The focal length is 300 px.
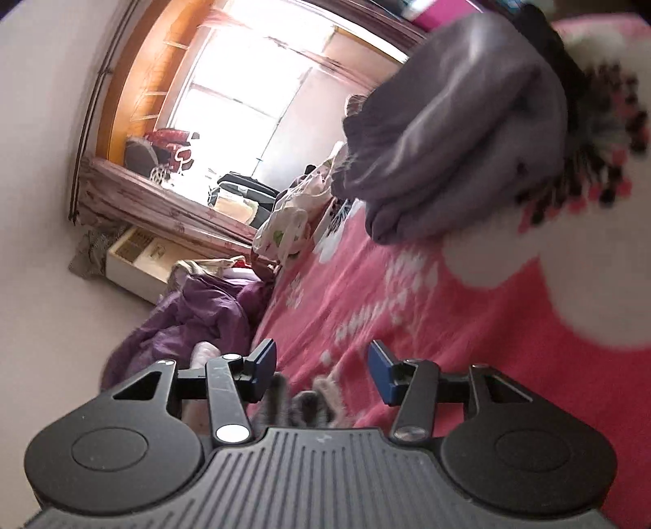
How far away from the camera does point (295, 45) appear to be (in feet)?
7.889

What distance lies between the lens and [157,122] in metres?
2.706

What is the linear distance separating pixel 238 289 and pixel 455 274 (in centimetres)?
85.7

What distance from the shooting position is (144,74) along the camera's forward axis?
69.11 inches

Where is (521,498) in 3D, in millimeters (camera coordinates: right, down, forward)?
(34, 38, 33)

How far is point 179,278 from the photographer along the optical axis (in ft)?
4.735

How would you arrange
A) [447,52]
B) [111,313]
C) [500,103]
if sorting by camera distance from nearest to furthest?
[500,103], [447,52], [111,313]

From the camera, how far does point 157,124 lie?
8.913 ft

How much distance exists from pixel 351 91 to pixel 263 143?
108.5cm

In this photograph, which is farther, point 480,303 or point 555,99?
point 480,303

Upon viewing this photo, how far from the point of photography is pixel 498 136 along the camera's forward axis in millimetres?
120

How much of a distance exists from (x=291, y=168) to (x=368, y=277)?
307.2 centimetres

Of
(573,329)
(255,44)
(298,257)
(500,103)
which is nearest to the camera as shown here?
(573,329)

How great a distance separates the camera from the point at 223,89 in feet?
8.807

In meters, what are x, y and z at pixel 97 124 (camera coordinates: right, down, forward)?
(-1.822, -1.222, 1.710)

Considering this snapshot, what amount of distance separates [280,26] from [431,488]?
3.426 meters

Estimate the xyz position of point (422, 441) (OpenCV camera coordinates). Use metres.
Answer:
(0.021, 0.035, 0.054)

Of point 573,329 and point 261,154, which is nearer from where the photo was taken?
point 573,329

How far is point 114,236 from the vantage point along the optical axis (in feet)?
6.483

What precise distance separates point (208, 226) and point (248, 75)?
179.2cm

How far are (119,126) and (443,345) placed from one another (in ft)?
9.047

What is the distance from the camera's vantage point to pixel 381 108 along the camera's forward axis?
22.4cm

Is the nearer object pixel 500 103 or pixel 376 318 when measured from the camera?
pixel 500 103
